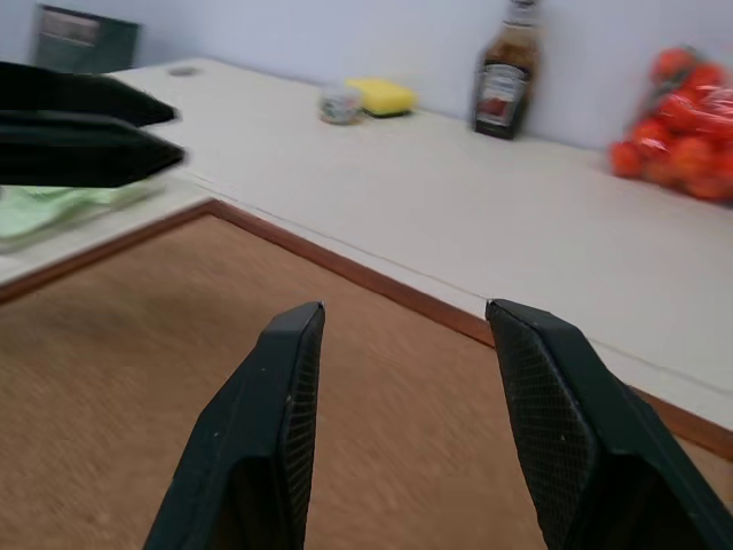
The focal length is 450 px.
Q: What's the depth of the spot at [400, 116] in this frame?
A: 665 millimeters
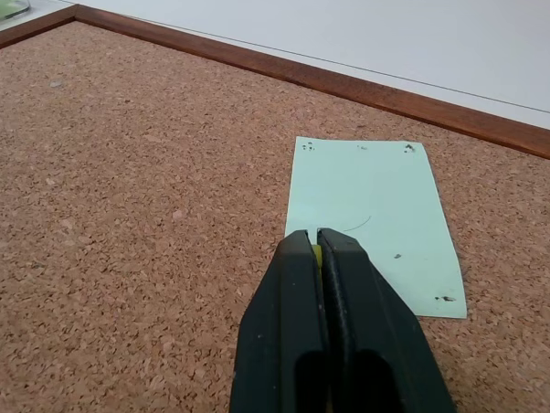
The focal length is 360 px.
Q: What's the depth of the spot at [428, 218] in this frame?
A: 122 millimeters
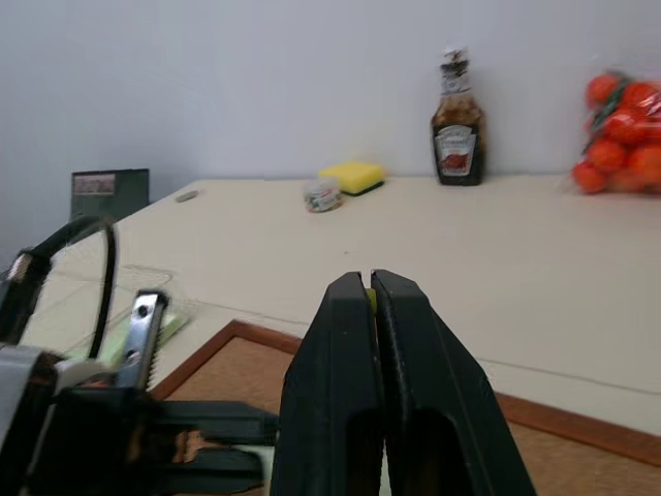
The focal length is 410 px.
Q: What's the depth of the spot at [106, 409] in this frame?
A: 146 millimeters
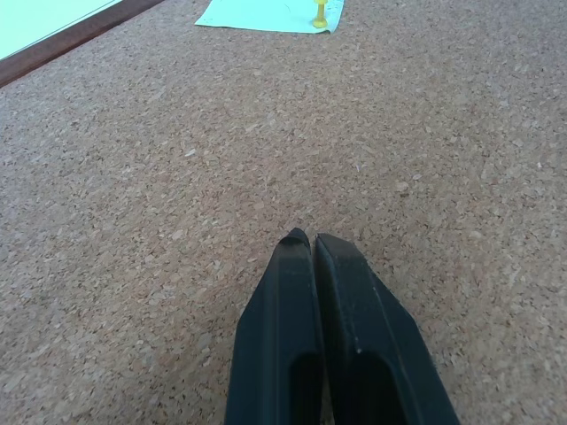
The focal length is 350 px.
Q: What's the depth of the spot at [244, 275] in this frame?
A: 106 millimeters
